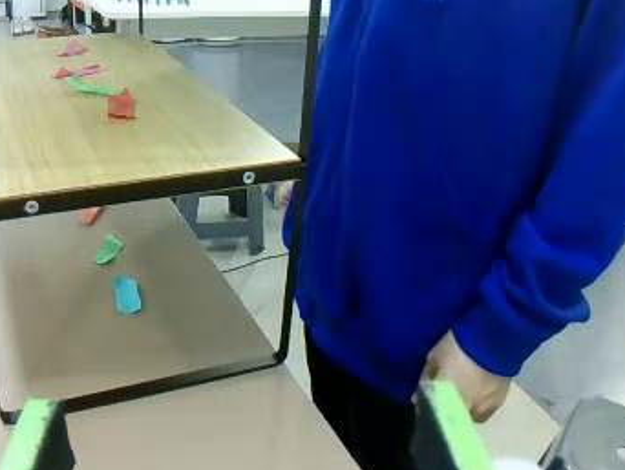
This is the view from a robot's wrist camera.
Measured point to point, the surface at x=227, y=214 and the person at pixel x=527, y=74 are 212.4 cm apart.
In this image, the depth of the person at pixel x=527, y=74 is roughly 42.0 cm.
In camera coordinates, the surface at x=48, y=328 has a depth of 48.4 cm.
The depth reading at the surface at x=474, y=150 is 46.3 cm.
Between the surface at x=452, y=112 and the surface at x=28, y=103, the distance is 31.7 cm.
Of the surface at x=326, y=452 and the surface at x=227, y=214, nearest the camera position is the surface at x=326, y=452.
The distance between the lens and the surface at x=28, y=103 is 46.1 cm.
